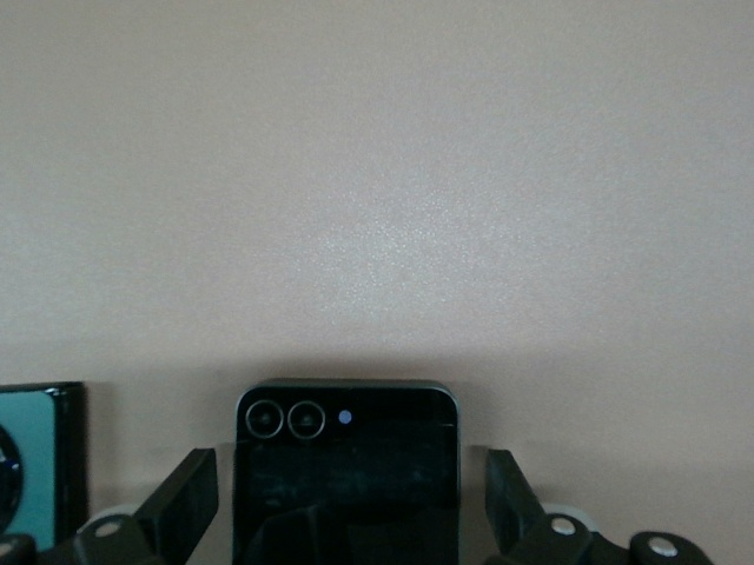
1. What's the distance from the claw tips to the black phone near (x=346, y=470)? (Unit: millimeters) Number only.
23
